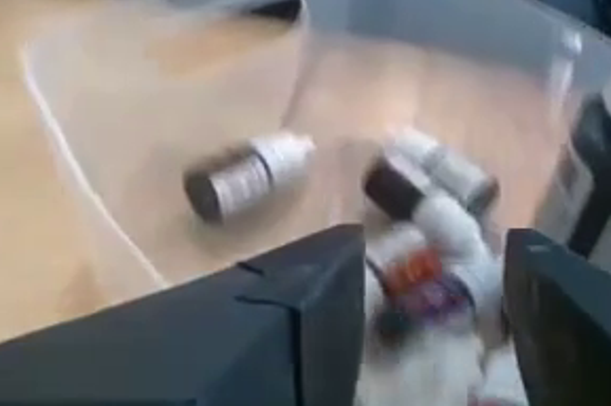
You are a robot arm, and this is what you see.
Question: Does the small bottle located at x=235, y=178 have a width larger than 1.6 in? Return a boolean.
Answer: false

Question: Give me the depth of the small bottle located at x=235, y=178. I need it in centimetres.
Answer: 22.6 cm

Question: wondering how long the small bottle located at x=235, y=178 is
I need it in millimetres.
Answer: 47 mm

